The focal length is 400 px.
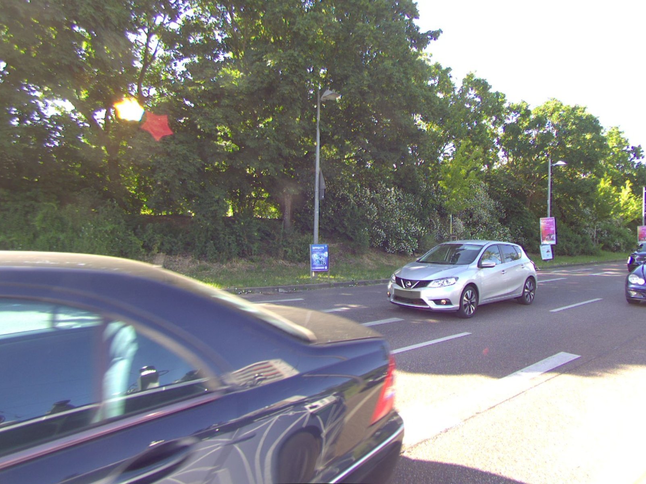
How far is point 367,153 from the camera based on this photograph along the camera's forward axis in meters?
14.8

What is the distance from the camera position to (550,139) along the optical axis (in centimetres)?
2647

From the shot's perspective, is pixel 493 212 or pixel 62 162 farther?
pixel 493 212

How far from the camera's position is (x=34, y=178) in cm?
1458

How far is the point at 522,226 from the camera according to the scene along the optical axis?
29.1m

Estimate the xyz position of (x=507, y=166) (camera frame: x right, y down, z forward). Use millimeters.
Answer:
(15999, -6284, 34630)

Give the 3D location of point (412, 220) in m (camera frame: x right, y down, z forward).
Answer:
(4.82, -1.12, 21.62)

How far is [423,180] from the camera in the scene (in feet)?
78.9

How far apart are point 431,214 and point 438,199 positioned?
2.99 m

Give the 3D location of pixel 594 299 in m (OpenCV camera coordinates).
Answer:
(6.84, 1.39, 10.09)

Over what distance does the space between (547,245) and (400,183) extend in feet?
32.0

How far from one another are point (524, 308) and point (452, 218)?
1459 cm

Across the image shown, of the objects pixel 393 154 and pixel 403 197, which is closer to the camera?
pixel 393 154

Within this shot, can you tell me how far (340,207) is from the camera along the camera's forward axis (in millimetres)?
19693

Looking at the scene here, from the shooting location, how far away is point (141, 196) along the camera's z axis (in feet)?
61.7

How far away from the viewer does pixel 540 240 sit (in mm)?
28961

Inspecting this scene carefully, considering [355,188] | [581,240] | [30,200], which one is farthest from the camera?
[581,240]

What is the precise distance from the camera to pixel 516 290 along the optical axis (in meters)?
9.19

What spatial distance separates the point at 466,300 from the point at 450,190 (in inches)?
630

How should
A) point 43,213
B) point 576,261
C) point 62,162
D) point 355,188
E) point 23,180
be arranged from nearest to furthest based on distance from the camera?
point 43,213, point 23,180, point 62,162, point 355,188, point 576,261

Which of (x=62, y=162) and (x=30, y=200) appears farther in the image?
(x=62, y=162)

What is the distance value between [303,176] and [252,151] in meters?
1.99

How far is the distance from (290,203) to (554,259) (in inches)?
696
